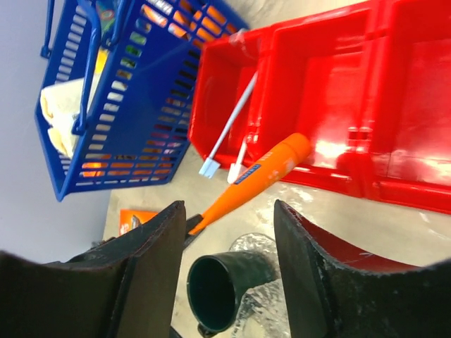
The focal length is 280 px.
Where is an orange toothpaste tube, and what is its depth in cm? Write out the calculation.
Pixel: (280, 160)
Opposite edges: (240, 176), (256, 196)
Size in the image = √((256 − 240)² + (196 − 176)²) = 26 px
Actual size ≈ 2.3 cm
Distance = focal length × actual size ÷ size in the image = 280 × 2.3 ÷ 26 = 24.8 cm
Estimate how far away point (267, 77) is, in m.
0.315
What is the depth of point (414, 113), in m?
0.280
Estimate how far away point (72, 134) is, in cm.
36.9
